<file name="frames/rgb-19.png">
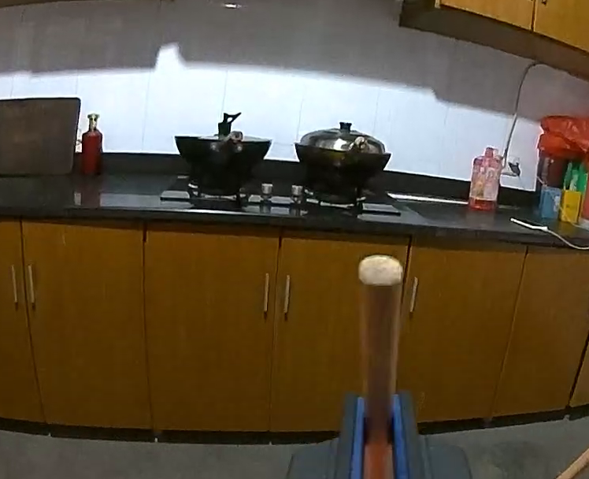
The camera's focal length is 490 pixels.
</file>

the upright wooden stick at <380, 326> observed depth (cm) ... 9
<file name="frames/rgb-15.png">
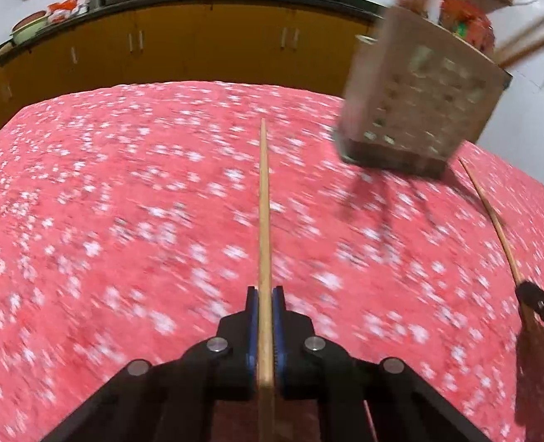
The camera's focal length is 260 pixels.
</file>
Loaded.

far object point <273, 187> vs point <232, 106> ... point <232, 106>
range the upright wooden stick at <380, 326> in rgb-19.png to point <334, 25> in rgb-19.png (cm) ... 188
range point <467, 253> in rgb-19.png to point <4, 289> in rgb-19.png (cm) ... 142
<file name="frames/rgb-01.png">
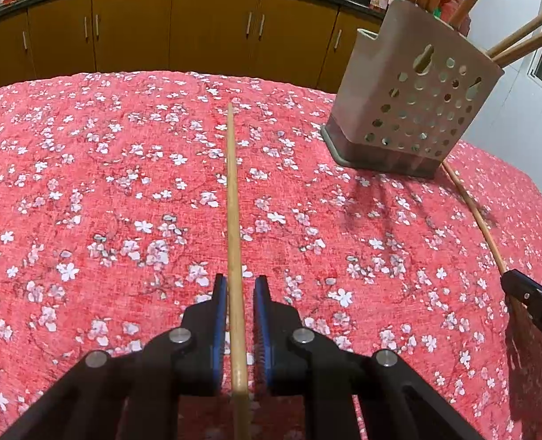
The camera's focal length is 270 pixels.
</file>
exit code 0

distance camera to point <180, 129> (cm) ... 20
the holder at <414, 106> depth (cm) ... 18
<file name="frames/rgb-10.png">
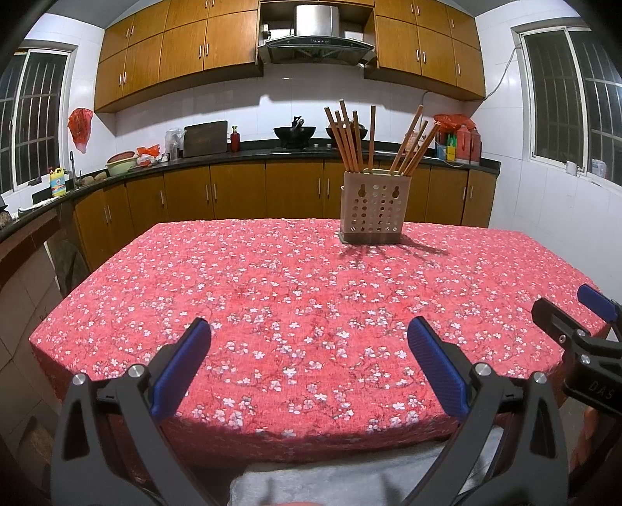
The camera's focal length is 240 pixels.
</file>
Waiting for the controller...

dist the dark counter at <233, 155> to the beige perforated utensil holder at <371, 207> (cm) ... 135
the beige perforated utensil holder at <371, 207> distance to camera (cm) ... 45
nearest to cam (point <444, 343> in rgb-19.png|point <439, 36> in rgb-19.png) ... point <444, 343> in rgb-19.png
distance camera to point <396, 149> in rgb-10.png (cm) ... 196
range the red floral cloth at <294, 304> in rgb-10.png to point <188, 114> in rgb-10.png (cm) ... 221
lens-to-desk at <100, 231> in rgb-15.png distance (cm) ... 14
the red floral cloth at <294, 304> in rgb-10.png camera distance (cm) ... 30
